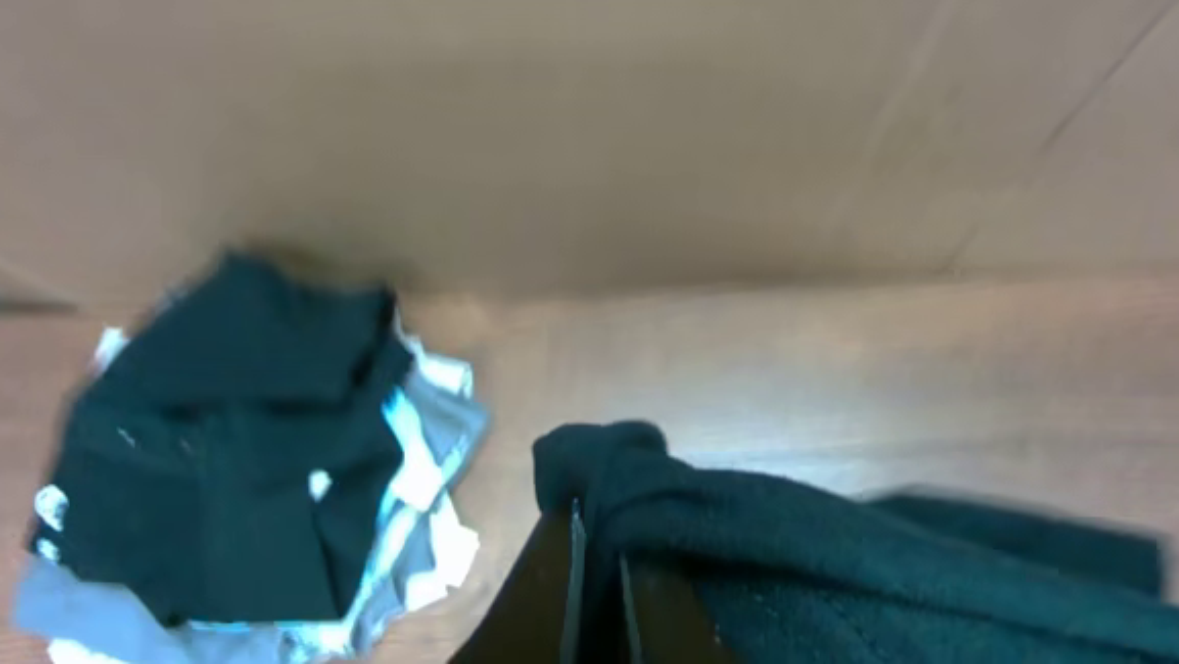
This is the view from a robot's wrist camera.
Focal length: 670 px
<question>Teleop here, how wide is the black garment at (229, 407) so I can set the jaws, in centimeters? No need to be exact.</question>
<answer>About 19 cm.</answer>
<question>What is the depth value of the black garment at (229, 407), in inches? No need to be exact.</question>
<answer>About 15 in.</answer>
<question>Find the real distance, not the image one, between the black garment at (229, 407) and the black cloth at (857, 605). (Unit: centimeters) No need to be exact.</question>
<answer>About 39 cm.</answer>
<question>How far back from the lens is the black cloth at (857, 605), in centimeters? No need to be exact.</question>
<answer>About 10 cm.</answer>
